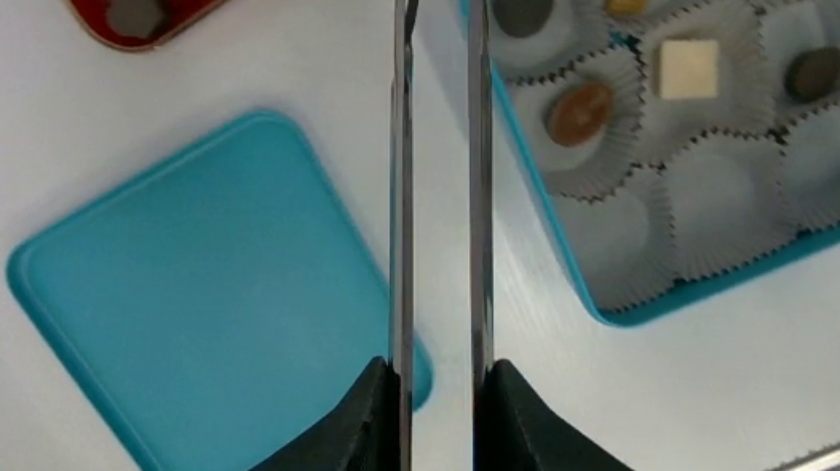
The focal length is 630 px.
- If the chocolate at (523, 0) and the cream square at (689, 61) were packed in a box in reverse order from how the photo shows them, which side would the cream square at (689, 61) be on, right or left?
A) left B) right
- A) left
- Scanning the image like a line of Arabic text, which would you come to first, the chocolate at (523, 0) or the cream square at (689, 61)?
A) the cream square B) the chocolate
- A) the cream square
